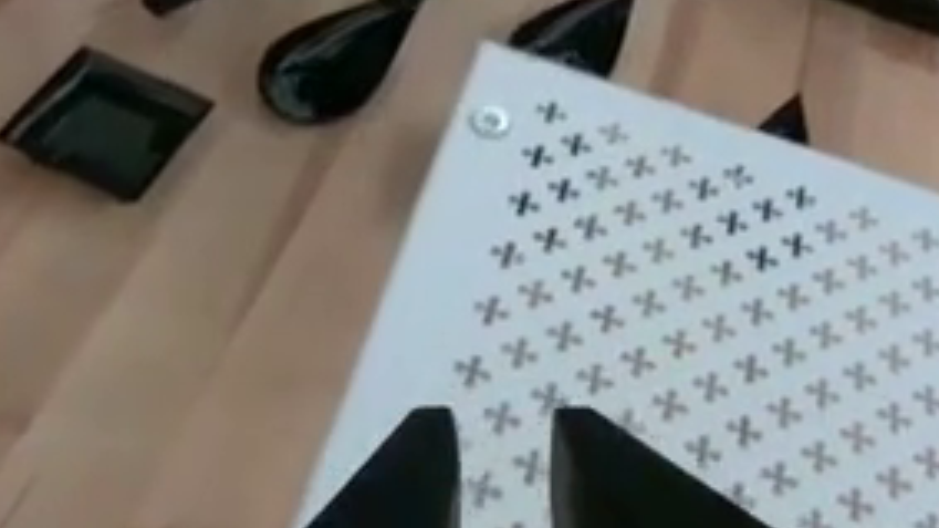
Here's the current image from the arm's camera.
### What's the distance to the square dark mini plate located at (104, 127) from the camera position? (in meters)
0.426 meters

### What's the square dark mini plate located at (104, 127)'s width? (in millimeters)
59 millimeters

